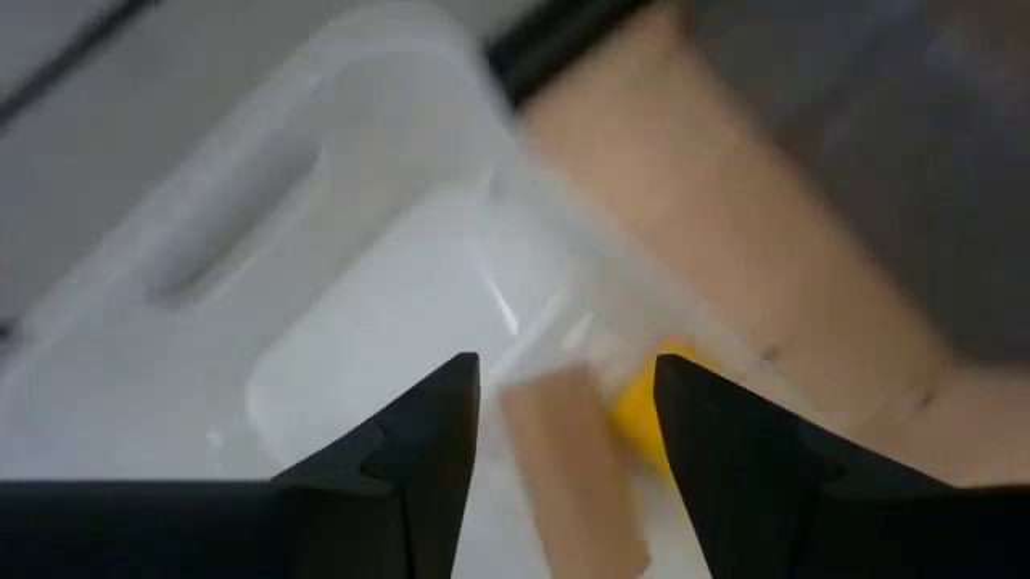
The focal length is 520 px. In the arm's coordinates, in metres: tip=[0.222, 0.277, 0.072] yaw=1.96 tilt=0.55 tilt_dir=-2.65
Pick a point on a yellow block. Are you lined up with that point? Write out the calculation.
Yellow block: pixel (638, 414)
Spot straight below the gripper: (562, 391)
Offset right in the image ≈ 0.021 m
Offset up in the image ≈ -0.006 m
Image right, in the arm's axes = (cos(yaw), sin(yaw)) = (cos(1.96), sin(1.96)) = (-0.379, 0.925)
Image up, in the arm's axes = (-sin(yaw), cos(yaw)) = (-0.925, -0.379)
Move = offset right × image right + offset up × image up = 0.021 × (-0.379, 0.925) + (-0.006) × (-0.925, -0.379) = (-0.002, 0.022) m
New position = tip + move = (0.222, 0.277) + (-0.002, 0.022) = (0.220, 0.299) m
Distance to move = √((-0.002)² + 0.022²) = 0.022 m
Lined up (within 0.02 m)? 0.022 ≥ 0.02, so no
